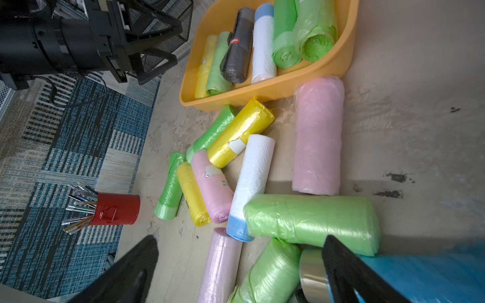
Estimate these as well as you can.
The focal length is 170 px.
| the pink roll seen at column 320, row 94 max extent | 13.0 cm. |
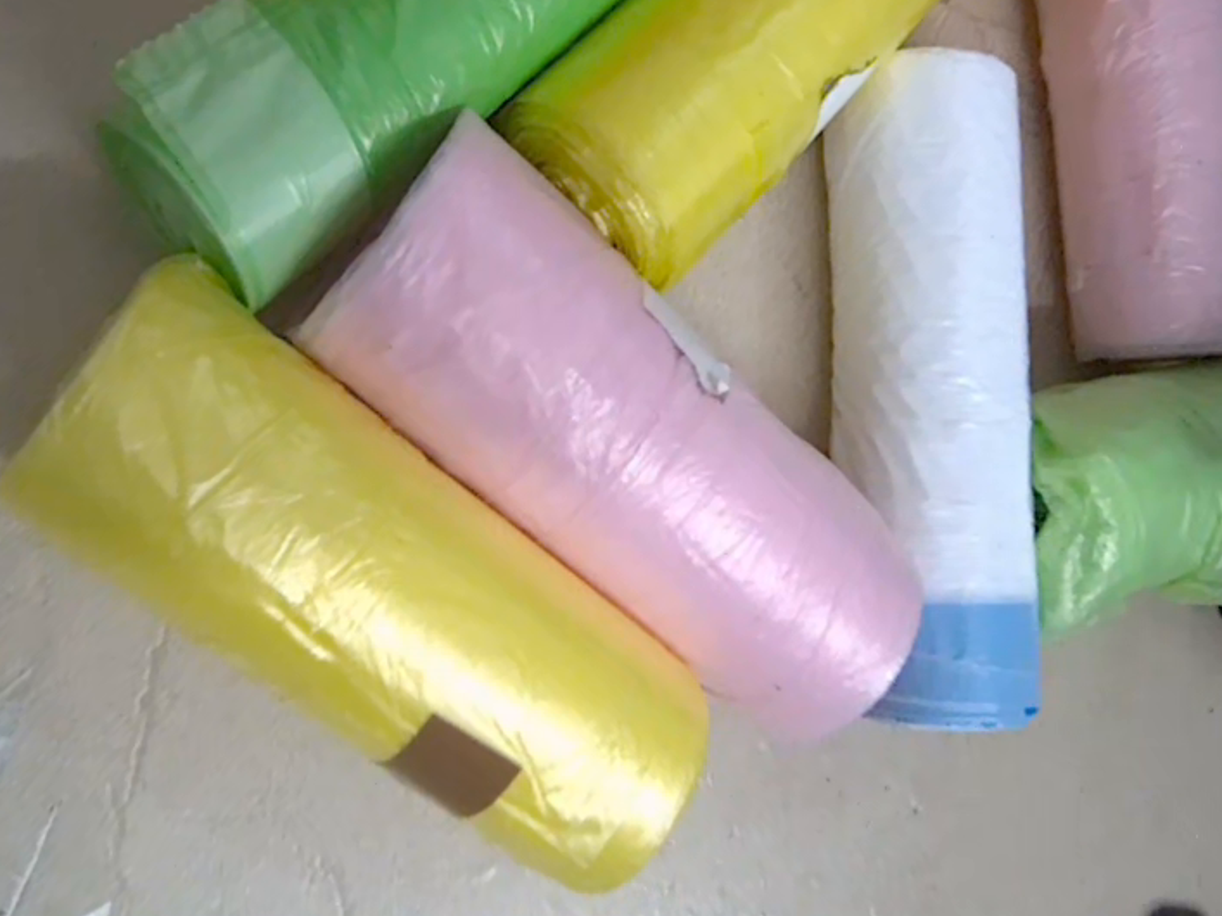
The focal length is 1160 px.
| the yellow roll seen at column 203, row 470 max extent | 12.5 cm. |
